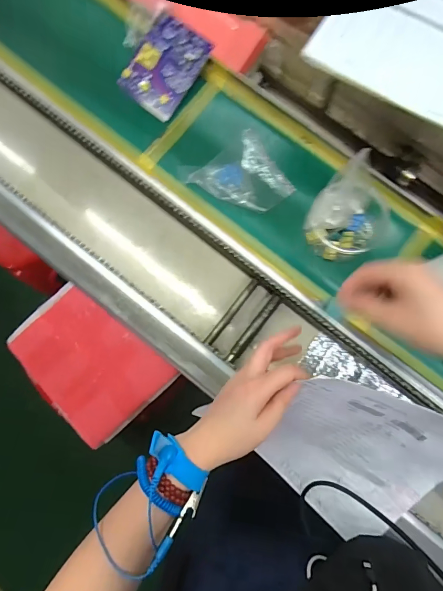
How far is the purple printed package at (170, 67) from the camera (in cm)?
53.7
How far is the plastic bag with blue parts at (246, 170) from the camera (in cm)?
51.0
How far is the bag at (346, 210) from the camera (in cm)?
46.5
